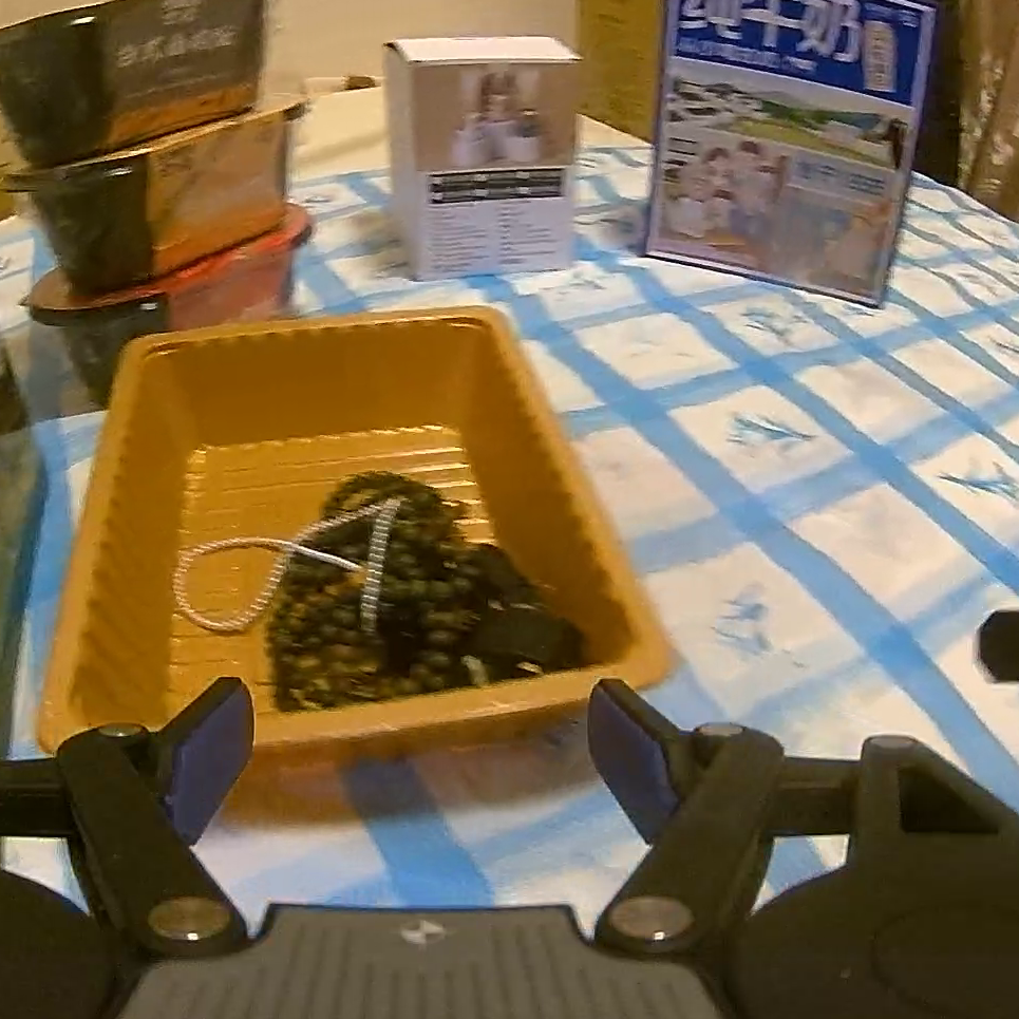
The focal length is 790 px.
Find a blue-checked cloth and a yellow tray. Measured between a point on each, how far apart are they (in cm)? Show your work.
Blue-checked cloth: at (826, 486), depth ≈ 40.5 cm
Yellow tray: at (233, 429), depth ≈ 43.8 cm
Gap across the image ≈ 33.8 cm
Depth gap = 43.8 - 40.5 = 3.3 cm
Straight-line distance = √(gap across the image² + depth gap²) = √(33.8² + 3.3²) = 34.0 cm
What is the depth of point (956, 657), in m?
0.304
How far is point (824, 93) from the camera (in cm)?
50.4
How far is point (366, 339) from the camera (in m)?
0.427
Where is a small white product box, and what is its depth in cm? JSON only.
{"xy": [480, 110], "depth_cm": 53.4}
